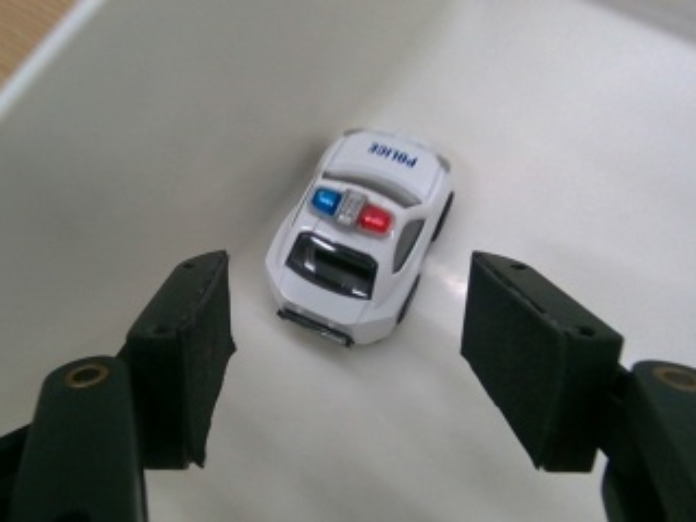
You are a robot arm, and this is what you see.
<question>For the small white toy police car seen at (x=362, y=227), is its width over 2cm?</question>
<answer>Yes.</answer>
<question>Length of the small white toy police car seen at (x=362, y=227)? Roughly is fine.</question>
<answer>Approx. 6cm.</answer>
